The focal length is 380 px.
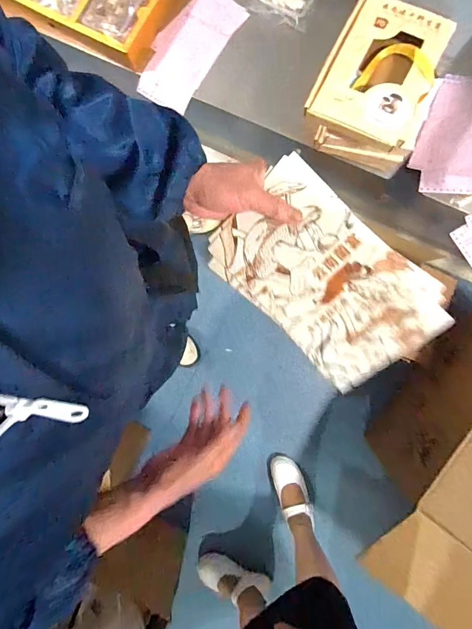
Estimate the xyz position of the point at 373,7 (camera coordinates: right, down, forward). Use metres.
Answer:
(0.254, -0.575, 0.634)

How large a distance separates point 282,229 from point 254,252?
39 millimetres

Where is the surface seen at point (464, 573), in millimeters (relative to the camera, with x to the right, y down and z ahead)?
(465, 516, 893)

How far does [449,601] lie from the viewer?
90.5 centimetres

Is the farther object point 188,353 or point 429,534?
point 188,353

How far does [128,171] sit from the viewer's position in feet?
1.047

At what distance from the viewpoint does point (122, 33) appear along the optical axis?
75.2 cm

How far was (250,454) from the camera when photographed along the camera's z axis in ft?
4.148

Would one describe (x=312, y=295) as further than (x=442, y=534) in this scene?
No

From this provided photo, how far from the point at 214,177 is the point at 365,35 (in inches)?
22.26

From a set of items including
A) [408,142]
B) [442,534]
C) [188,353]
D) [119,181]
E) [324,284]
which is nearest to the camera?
[119,181]

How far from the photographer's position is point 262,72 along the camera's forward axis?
84.1 cm

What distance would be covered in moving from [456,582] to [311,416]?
1.563 ft

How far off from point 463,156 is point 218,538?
1.248 m

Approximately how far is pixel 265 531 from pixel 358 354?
1.019m

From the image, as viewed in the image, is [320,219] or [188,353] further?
[188,353]

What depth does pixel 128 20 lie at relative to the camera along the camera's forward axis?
0.752 m

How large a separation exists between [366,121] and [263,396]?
887 mm

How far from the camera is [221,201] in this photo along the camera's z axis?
1.131 ft

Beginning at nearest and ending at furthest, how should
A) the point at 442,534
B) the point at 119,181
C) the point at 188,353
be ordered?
the point at 119,181
the point at 442,534
the point at 188,353

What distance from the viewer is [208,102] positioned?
0.858m

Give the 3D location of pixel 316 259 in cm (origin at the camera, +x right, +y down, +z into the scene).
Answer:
(7.7, -5.9, 36.8)

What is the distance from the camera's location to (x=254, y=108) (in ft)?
2.787
